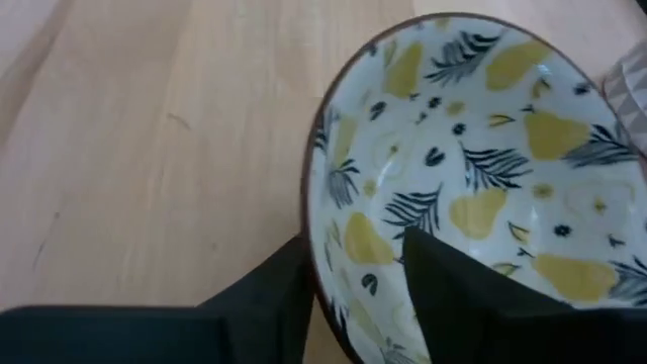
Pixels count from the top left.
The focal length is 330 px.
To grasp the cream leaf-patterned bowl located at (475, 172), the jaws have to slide right.
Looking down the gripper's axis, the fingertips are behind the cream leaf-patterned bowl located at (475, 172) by 3.5 centimetres.
